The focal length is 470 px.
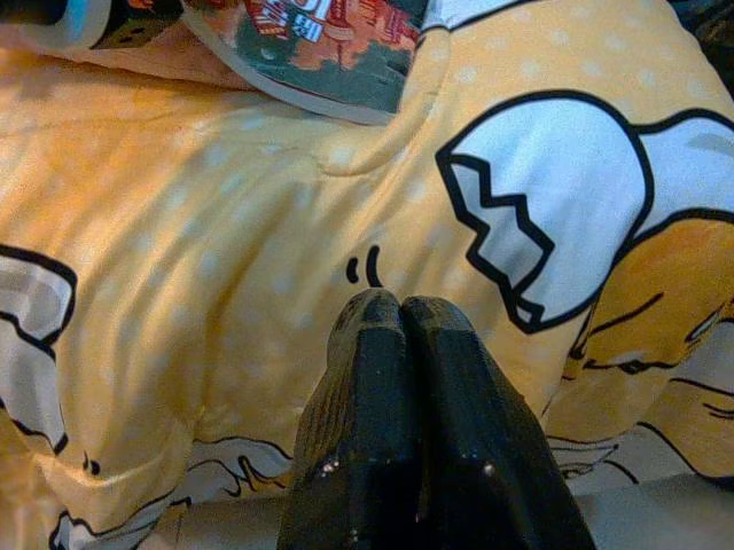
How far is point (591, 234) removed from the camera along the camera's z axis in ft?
0.744

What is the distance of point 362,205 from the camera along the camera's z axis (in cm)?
22.9

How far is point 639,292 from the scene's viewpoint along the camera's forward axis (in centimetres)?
25.3

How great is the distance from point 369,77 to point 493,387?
0.729 ft

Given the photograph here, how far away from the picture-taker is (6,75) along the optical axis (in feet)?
0.960

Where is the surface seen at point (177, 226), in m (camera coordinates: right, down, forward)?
(-0.096, -0.026, 0.234)

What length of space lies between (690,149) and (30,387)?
37.9 cm

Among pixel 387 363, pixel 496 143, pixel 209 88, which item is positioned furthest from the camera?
pixel 209 88

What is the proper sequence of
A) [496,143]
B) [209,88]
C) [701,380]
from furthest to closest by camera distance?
[701,380], [209,88], [496,143]

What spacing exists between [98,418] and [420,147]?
22.6 centimetres

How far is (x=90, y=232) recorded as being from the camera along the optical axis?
0.786ft

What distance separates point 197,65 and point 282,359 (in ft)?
0.554

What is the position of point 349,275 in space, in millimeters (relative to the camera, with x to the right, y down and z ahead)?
(-9, -1, 233)

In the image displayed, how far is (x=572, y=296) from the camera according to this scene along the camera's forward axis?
236 mm

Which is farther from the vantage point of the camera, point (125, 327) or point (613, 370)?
point (613, 370)

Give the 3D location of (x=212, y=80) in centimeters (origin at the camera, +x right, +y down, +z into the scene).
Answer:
(-8.6, -11.0, 25.7)

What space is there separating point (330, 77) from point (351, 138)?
40 mm

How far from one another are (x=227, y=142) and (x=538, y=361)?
0.207 m

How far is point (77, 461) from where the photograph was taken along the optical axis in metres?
0.281

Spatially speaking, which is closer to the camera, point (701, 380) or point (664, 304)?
point (664, 304)

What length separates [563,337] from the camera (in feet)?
0.816

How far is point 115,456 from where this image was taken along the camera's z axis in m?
0.270

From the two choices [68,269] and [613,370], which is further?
[613,370]
